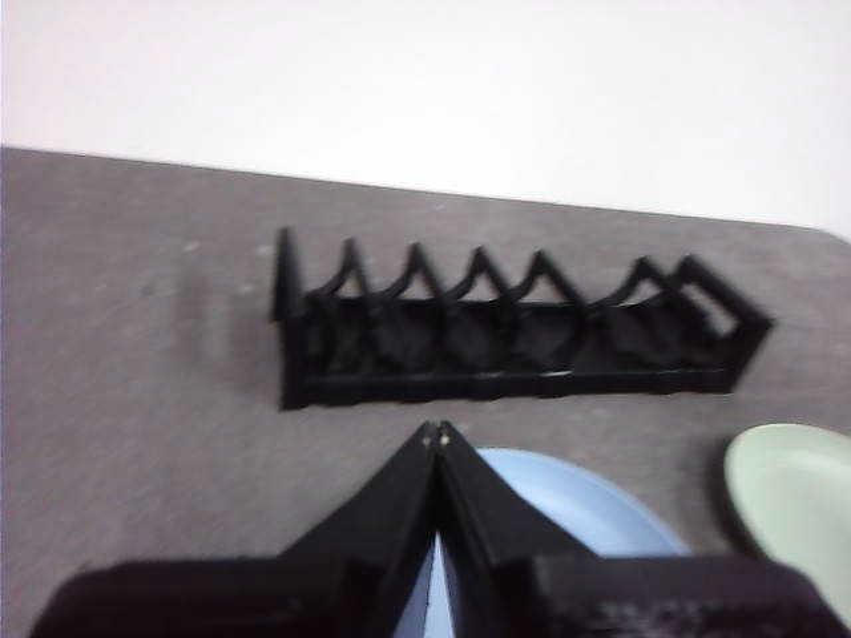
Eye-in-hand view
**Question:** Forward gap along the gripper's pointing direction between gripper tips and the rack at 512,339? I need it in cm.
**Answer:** 29.7

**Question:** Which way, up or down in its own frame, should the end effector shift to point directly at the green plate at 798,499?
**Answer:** down

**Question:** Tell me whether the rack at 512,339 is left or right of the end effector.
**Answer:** right

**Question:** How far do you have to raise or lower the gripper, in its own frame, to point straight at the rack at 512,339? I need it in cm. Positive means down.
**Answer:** 9.8

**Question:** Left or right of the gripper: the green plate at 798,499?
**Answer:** right

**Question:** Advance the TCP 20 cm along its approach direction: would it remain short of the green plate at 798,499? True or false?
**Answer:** true

